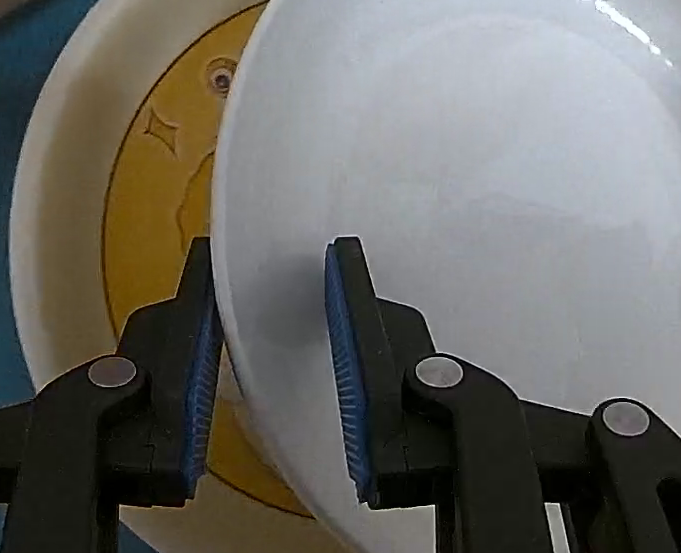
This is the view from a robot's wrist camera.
Need to know the nearer one: pixel <679, 344> or pixel <124, 373>.
Answer: pixel <124, 373>
Checking: how far is pixel <571, 227> from my camera right now in inches? Digits only.
Answer: 5.6
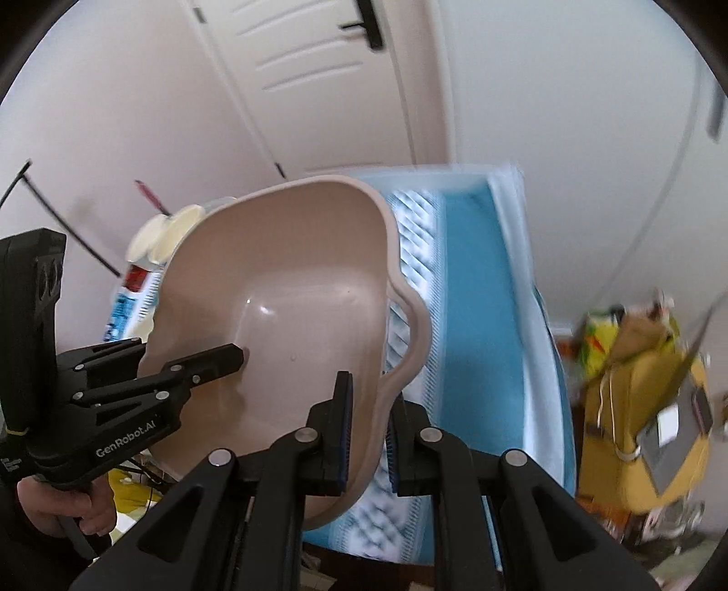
Need to know the nearer one: pixel <459, 243> or pixel <266, 137>.
Answer: pixel <459, 243>
Checking: how far is pixel <495, 374> from my camera right now in inches? Digits only.
Answer: 8.1
